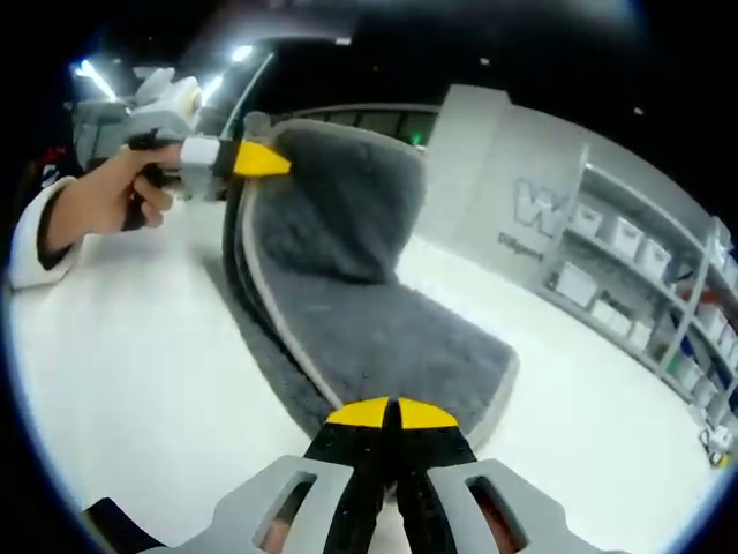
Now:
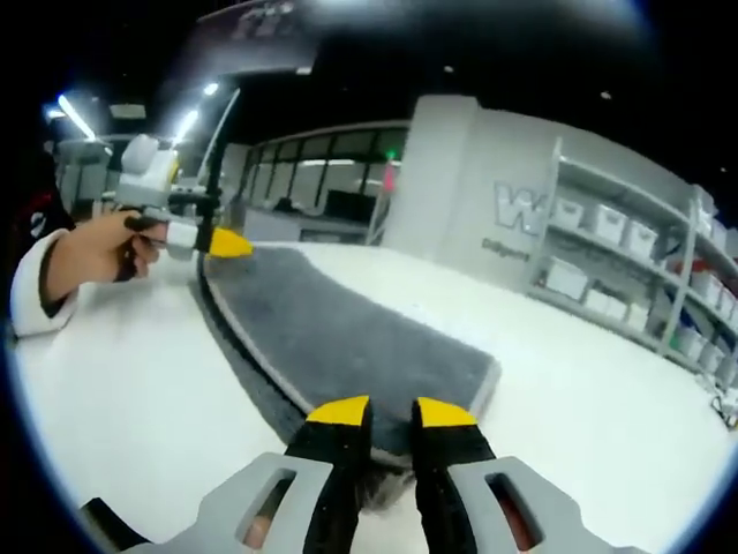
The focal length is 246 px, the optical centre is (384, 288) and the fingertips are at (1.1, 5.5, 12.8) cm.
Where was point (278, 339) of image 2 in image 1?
[295, 301]
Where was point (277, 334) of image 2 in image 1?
[295, 295]
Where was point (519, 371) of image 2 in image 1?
[533, 367]
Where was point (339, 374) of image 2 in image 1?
[359, 350]
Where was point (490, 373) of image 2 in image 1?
[511, 364]
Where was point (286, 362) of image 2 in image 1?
[303, 326]
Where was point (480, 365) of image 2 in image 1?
[501, 354]
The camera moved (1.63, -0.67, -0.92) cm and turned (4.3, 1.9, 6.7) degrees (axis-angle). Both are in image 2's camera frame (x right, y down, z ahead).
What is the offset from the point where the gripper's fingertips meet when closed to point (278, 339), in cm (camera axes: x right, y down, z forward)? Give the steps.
Same point in image 1: (295, 301)
Lens distortion: too large to triangulate
Depth by eye ≈ 16.2 cm
Right of the camera ≈ -7.6 cm
Down from the camera ≈ 3.7 cm
From the fingertips = (right, down, depth) - fingertips = (-7.6, 3.7, 16.2) - (1.1, 5.5, 12.8) = (-8.7, -1.8, 3.4) cm
Between the fingers? no
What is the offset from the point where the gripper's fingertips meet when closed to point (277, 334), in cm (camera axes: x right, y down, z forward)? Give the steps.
Same point in image 1: (295, 295)
Lens distortion: too large to triangulate
Depth by eye ≈ 16.8 cm
Right of the camera ≈ -7.9 cm
Down from the camera ≈ 3.4 cm
From the fingertips = (right, down, depth) - fingertips = (-7.9, 3.4, 16.8) - (1.1, 5.5, 12.8) = (-9.0, -2.1, 4.0) cm
Between the fingers? no
